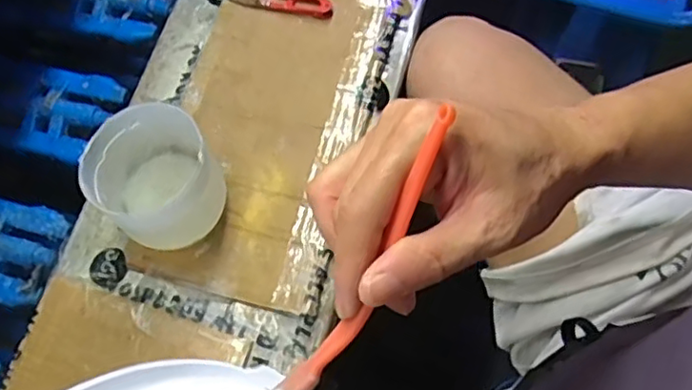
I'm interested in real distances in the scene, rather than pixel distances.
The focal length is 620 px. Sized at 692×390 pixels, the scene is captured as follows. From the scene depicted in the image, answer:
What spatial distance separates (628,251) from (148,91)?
0.431 meters

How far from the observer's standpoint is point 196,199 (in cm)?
45.7

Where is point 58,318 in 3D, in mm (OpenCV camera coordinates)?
(-231, 99, 489)

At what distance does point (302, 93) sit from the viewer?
0.557 meters

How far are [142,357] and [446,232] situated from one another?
12.39 inches

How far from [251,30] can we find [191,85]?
77 millimetres

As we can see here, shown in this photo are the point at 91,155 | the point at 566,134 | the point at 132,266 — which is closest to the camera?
the point at 566,134

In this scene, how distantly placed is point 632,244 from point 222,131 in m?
0.342

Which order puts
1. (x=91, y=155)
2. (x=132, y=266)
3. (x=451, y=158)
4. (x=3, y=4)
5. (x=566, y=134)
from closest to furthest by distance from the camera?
(x=451, y=158) → (x=566, y=134) → (x=91, y=155) → (x=132, y=266) → (x=3, y=4)

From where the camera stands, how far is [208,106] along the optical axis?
1.824 ft

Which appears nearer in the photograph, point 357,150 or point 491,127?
point 491,127

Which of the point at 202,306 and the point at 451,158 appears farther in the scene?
the point at 202,306

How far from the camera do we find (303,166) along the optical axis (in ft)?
1.745

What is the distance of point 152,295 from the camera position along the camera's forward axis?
50.0 centimetres

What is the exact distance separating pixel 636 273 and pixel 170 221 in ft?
1.154

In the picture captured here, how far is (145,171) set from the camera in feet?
1.639

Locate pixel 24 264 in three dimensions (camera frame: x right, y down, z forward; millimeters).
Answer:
(-293, 63, 555)

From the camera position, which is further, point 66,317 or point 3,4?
point 3,4

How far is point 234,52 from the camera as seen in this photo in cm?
57.4

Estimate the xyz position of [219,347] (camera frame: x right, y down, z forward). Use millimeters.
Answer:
(-97, 118, 476)

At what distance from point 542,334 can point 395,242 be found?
344 millimetres

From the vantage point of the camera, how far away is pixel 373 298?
251mm

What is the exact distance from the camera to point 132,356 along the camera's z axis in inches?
18.62
